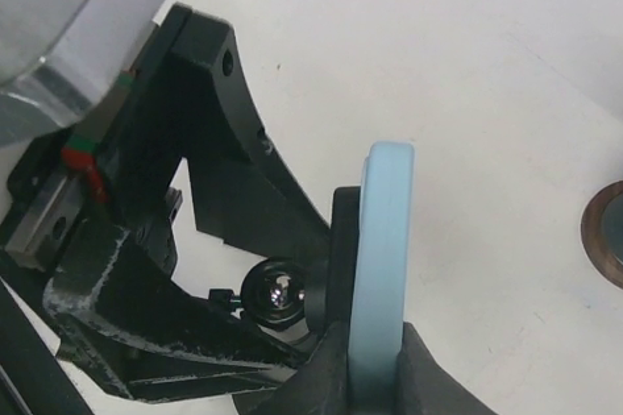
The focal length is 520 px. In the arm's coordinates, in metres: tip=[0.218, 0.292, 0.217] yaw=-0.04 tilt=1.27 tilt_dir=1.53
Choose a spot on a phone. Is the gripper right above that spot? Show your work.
Phone: at (386, 241)
Spot straight below the gripper: (373, 333)
Error right in the picture ≈ 0.004 m
Error up in the picture ≈ 0.012 m
Picture right, in the arm's axes = (cos(yaw), sin(yaw)) = (cos(-0.04), sin(-0.04)) = (0.999, -0.040)
Picture up, in the arm's axes = (-sin(yaw), cos(yaw)) = (0.040, 0.999)
Move = error right × picture right + error up × picture up = 0.004 × (0.999, -0.040) + 0.012 × (0.040, 0.999) = (0.004, 0.012) m
New position = tip + move = (0.218, 0.292) + (0.004, 0.012) = (0.222, 0.304) m
Distance to move = √(0.004² + 0.012²) = 0.013 m
Lined up (within 0.02 m)? 0.013 < 0.02, so yes
